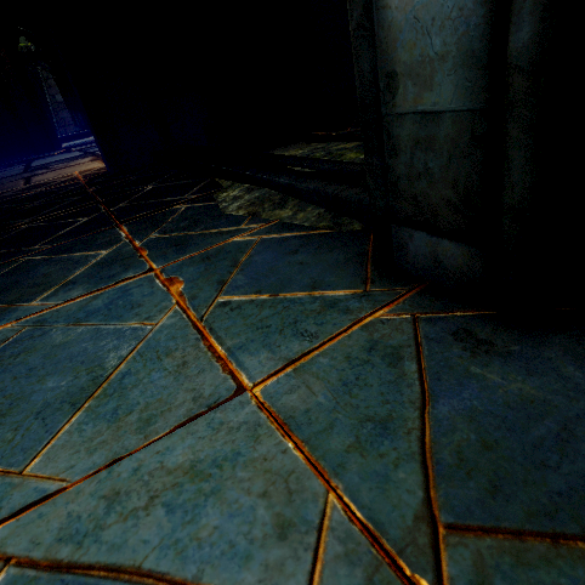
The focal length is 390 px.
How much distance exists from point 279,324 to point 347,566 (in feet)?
2.47

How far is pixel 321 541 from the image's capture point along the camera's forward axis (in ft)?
2.18

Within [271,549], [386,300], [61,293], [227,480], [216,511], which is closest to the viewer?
[271,549]

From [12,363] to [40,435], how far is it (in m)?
0.50

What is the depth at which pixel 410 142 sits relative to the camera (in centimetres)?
115

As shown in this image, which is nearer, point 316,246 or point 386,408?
point 386,408

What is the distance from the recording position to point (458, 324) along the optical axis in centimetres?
111

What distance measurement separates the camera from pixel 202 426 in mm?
953

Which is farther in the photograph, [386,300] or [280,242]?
[280,242]

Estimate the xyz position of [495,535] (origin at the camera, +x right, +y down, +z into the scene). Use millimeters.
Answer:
(331, 394, 634)

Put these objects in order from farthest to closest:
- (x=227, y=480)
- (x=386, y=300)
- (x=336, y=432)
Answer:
(x=386, y=300) > (x=336, y=432) > (x=227, y=480)

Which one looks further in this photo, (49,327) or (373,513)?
(49,327)

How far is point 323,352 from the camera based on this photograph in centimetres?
113

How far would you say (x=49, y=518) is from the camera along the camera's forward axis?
2.70ft

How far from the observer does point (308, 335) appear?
121 cm

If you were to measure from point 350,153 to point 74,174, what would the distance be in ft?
16.6

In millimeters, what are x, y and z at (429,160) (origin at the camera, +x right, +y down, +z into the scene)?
(405, -390, 1122)

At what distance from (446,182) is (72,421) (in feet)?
4.08

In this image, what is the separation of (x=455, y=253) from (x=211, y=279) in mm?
1003

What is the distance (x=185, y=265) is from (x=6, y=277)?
3.90ft

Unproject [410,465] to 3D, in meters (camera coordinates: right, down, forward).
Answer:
(0.24, 0.34, 0.77)

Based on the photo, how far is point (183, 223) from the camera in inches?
99.8

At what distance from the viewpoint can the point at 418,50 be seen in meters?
1.00
